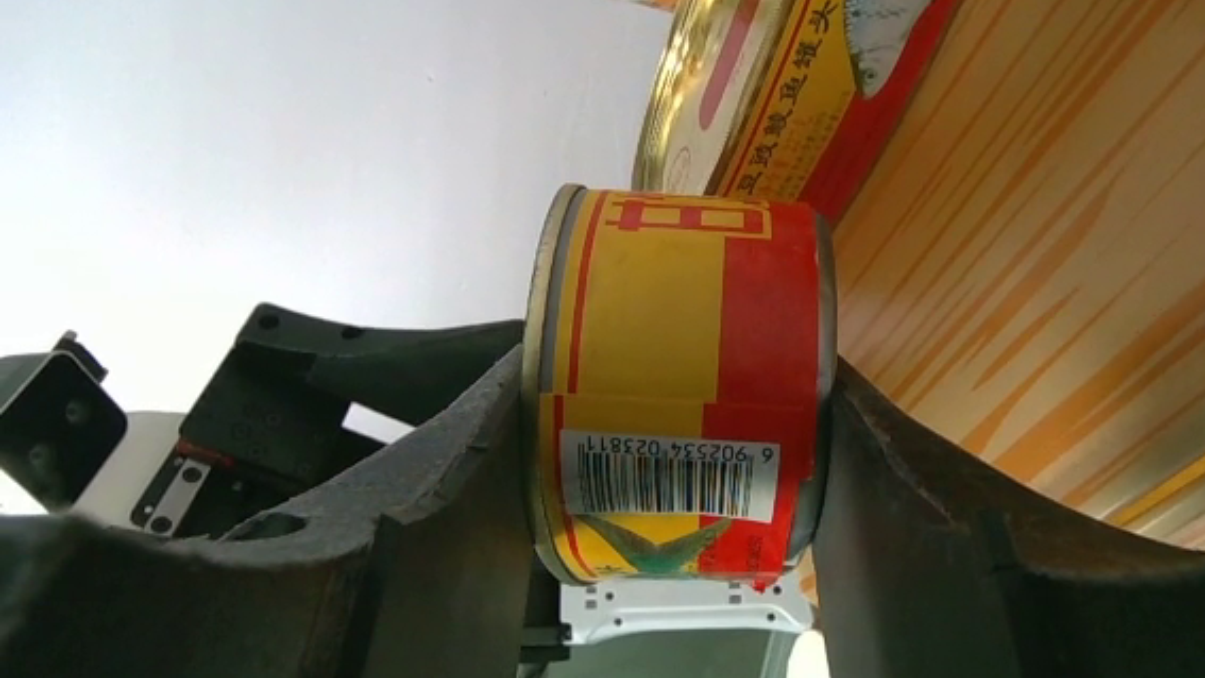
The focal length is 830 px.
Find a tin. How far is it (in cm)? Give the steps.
Location: (683, 313)
Endpoints: (663, 577), (693, 198)
Size in pixels = sqrt((693 - 663)**2 + (577 - 198)**2) = 380 px
Actual size ~ 5.9 cm
Distance = focal length * actual size / size in pixels = 830 * 5.9 / 380 = 12.9 cm
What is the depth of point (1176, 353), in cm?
12.0
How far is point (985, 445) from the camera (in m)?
0.159
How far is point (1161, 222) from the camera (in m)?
0.126
